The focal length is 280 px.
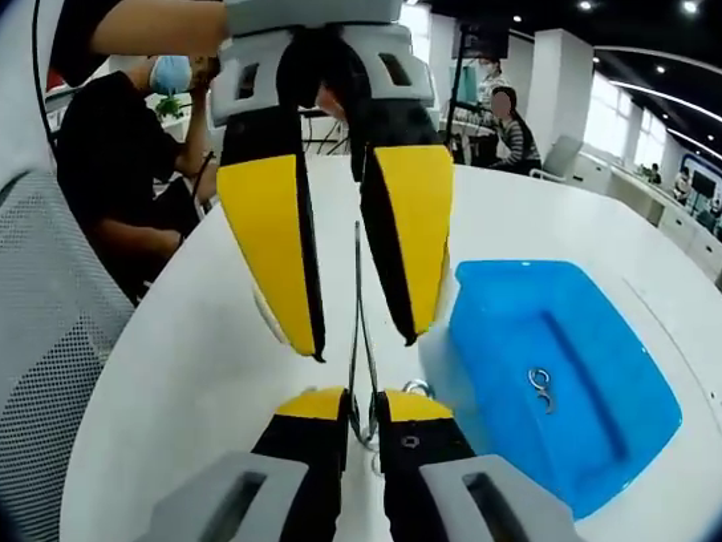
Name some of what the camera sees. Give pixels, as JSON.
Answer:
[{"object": "thin metal tweezers", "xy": [359, 299]}]

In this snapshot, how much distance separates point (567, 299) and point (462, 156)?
7.164 ft

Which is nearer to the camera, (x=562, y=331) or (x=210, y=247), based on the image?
(x=562, y=331)

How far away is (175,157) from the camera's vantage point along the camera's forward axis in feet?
2.215

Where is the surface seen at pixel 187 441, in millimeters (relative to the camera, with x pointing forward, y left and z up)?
(114, 98, -97)

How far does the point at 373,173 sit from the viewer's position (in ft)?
0.228

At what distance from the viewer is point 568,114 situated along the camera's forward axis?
2.673 metres

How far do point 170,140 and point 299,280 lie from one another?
914mm

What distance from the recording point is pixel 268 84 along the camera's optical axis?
7.1 centimetres

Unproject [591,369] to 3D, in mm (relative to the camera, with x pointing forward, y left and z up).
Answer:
(151, -176, -78)

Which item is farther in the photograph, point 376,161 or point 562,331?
point 562,331

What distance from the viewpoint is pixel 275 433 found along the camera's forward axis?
0.232 feet

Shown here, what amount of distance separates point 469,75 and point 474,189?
4.693 ft

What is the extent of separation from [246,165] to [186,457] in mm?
151

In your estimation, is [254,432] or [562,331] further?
[562,331]

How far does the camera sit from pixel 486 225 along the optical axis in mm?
353

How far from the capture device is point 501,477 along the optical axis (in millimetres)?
47

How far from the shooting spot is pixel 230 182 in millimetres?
61
